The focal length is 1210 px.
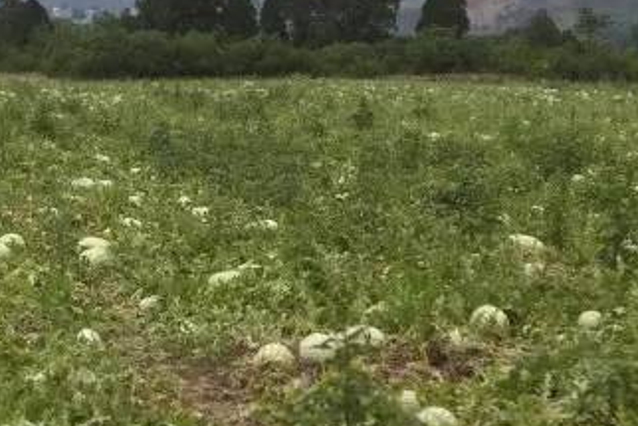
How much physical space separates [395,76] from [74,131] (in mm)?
27216

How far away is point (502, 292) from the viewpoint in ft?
24.9

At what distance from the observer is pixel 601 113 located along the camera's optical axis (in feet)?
70.9

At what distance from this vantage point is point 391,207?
10452 mm

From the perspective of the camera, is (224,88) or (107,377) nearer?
(107,377)

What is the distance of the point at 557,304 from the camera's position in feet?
24.4

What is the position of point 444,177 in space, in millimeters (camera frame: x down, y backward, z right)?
(-352, -12058, 1234)

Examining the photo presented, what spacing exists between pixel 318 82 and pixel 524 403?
29632 mm

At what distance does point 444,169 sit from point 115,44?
34.6 m

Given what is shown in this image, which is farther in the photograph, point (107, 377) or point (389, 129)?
point (389, 129)

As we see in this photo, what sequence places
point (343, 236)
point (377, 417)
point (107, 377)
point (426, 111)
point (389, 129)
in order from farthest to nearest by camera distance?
point (426, 111)
point (389, 129)
point (343, 236)
point (107, 377)
point (377, 417)

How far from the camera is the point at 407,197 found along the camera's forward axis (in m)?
11.1

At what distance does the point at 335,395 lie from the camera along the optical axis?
474 cm

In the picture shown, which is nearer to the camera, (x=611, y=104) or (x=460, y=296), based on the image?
(x=460, y=296)

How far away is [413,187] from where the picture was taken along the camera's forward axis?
11510mm

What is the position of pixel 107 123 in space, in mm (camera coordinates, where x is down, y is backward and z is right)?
(-1352, -18084, -3192)

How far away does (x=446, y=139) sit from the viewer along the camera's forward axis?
51.5ft

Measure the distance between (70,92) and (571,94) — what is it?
11.6 metres

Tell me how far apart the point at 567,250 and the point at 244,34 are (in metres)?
59.4

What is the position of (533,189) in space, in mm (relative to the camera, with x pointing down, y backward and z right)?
(-236, -12151, 2114)

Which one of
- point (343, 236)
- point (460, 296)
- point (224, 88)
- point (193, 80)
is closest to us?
point (460, 296)

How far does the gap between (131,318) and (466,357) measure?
2198 millimetres

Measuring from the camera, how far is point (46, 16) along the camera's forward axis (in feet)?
242
